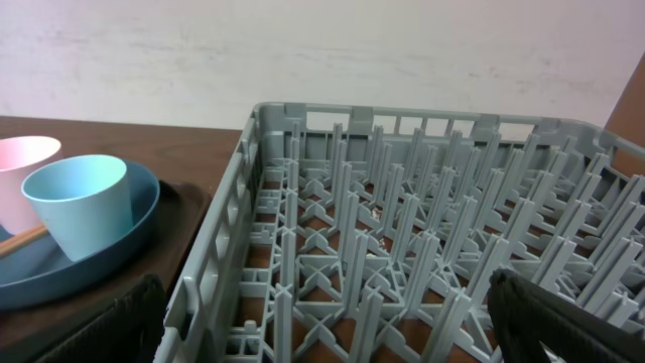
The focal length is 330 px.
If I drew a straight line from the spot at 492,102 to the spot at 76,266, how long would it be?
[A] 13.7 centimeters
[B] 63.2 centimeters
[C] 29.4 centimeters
[B]
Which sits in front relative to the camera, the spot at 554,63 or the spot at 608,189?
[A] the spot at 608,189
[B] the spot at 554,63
[A]
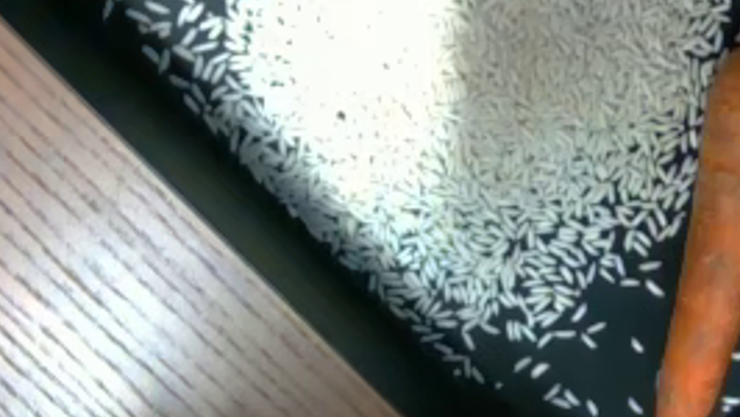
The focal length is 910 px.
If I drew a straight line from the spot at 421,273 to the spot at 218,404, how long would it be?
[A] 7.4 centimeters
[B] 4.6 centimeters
[A]
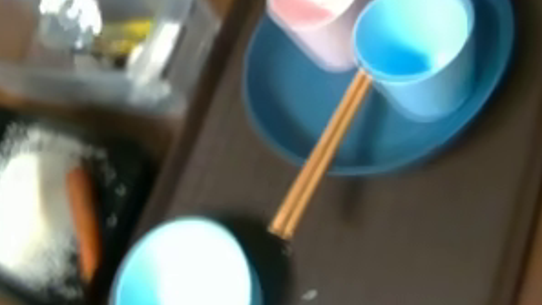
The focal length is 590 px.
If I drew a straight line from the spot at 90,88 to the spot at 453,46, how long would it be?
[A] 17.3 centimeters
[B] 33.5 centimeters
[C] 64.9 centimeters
[B]
